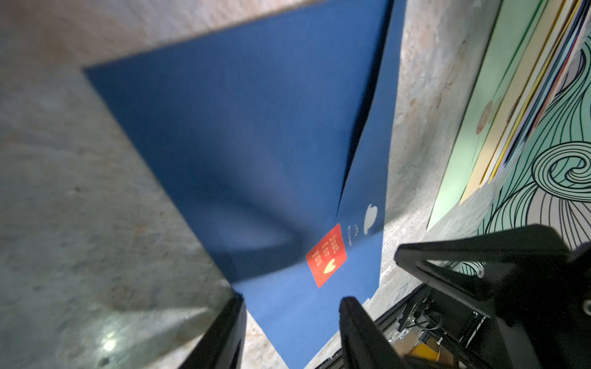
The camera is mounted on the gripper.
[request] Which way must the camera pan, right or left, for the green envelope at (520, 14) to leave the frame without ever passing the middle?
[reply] Left.
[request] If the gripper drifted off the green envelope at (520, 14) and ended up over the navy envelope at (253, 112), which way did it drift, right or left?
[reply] Left.
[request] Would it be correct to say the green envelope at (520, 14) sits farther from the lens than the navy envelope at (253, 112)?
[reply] Yes.
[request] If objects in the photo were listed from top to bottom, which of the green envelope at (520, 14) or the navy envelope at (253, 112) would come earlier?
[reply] The green envelope.
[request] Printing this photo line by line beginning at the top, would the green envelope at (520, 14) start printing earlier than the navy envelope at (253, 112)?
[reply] Yes.
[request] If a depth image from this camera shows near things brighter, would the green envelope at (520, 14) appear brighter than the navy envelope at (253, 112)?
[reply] No.
